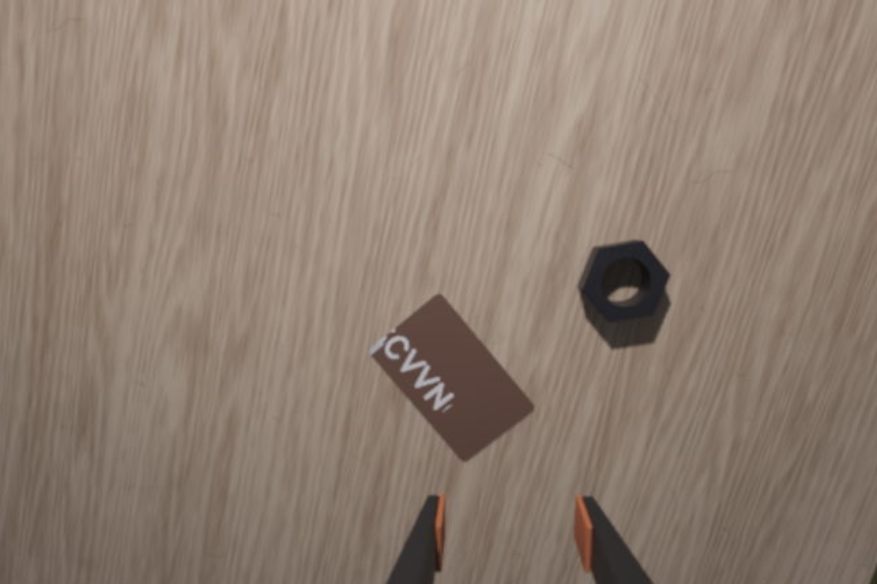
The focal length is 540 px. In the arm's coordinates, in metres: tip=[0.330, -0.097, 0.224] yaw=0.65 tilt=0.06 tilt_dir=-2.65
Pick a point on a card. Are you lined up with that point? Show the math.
Card: pixel (451, 377)
Where the gripper would land: (510, 384)
Error right in the image ≈ -0.034 m
Error up in the image ≈ 0.003 m
Image right, in the arm's axes = (cos(yaw), sin(yaw)) = (cos(0.65), sin(0.65)) = (0.796, 0.605)
Image up, in the arm's axes = (-sin(yaw), cos(yaw)) = (-0.605, 0.796)
Move = error right × image right + error up × image up = -0.034 × (0.796, 0.605) + 0.003 × (-0.605, 0.796) = (-0.029, -0.018) m
Target = tip + move = (0.330, -0.097) + (-0.029, -0.018) = (0.301, -0.115) m
Length of the move = √((-0.029)² + (-0.018)²) = 0.034 m
Lined up (within 0.02 m)? 0.034 ≥ 0.02, so no
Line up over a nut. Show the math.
Nut: pixel (647, 286)
Where the gripper would land: (510, 384)
Error right in the image ≈ 0.069 m
Error up in the image ≈ 0.058 m
Image right, in the arm's axes = (cos(yaw), sin(yaw)) = (cos(0.65), sin(0.65)) = (0.796, 0.605)
Image up, in the arm's axes = (-sin(yaw), cos(yaw)) = (-0.605, 0.796)
Move = error right × image right + error up × image up = 0.069 × (0.796, 0.605) + 0.058 × (-0.605, 0.796) = (0.020, 0.088) m
Target = tip + move = (0.330, -0.097) + (0.020, 0.088) = (0.350, -0.009) m
Length of the move = √(0.020² + 0.088²) = 0.090 m
Lined up before moving (within 0.02 m)? 0.090 ≥ 0.02, so no
